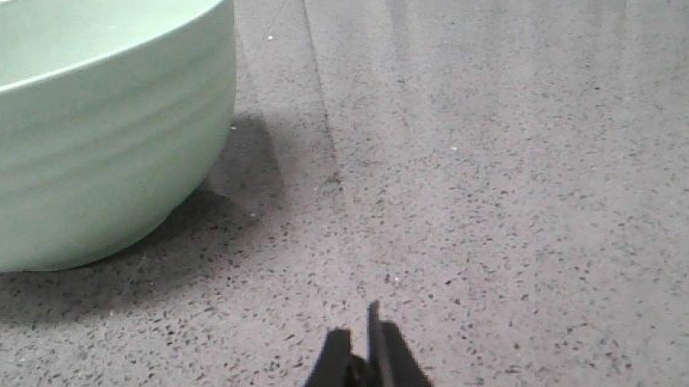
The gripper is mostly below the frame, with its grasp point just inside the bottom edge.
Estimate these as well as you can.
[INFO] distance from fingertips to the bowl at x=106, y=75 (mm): 139
